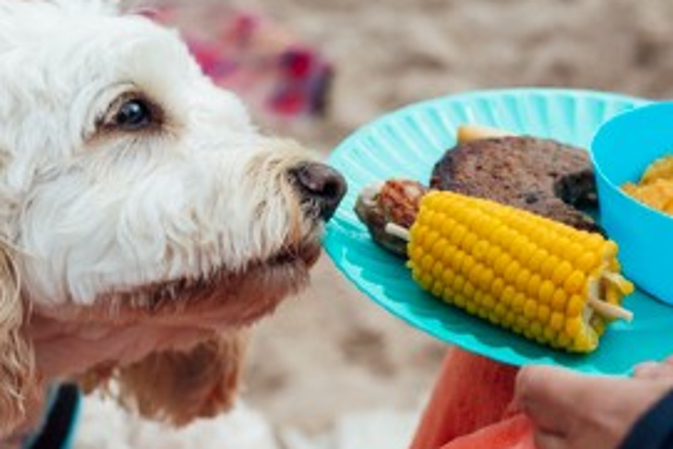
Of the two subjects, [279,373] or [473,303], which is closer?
[473,303]

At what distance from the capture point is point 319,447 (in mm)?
2132

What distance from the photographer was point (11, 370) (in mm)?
1323

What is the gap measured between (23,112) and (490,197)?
18.0 inches

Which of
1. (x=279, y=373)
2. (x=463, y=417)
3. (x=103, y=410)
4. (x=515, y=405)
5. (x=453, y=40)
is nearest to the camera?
(x=515, y=405)

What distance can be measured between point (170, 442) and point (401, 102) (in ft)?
4.67

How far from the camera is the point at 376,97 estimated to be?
3.04 meters

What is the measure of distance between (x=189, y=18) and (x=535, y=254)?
2308mm

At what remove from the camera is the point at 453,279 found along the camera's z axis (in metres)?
1.11

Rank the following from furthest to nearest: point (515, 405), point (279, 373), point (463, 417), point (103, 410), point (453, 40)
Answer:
point (453, 40)
point (279, 373)
point (103, 410)
point (463, 417)
point (515, 405)

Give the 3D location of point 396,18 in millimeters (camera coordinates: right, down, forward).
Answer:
(151, -521, 3379)

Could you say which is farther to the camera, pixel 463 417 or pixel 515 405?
pixel 463 417

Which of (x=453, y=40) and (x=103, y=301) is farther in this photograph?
(x=453, y=40)

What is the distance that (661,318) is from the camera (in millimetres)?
1118

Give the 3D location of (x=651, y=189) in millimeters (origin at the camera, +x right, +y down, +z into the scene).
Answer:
(281, -31, 1176)

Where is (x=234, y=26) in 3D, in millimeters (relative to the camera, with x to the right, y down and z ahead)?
(-239, -469, 3178)

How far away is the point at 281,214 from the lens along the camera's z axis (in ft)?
4.16

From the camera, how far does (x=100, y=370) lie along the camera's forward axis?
153cm

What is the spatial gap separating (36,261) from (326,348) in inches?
43.6

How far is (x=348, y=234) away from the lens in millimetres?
1259

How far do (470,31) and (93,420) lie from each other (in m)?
1.93

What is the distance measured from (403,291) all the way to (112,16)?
490 millimetres

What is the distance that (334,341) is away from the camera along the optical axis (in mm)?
2389
